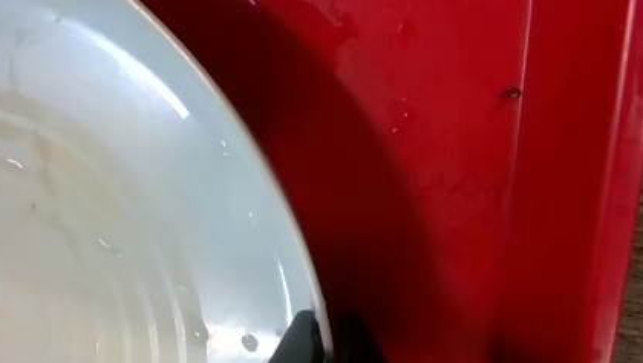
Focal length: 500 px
Query: What's the distance to pixel [417, 206] from the camera position? Tell me briefly.
Result: The distance between the lens and pixel [417, 206] is 9.2 centimetres.
Query: I need to know if the tray seen at [487, 60] is closer than 6 centimetres to the camera. Reply YES or NO.
Result: NO.
Query: Using depth, how far is the tray seen at [487, 60] from pixel [62, 181]? Use a full sentence.
Result: In the real scene, the tray seen at [487, 60] and pixel [62, 181] are separated by 9.3 centimetres, point to point.
Query: What's the camera's distance to pixel [591, 97]? Tell me briefly.
Result: The depth of pixel [591, 97] is 7.0 centimetres.
Query: Which one is closer up, pixel [371, 112] or pixel [62, 181]? Use a full sentence.
Result: The nearer to the camera, of pixel [371, 112] and pixel [62, 181], is pixel [371, 112].
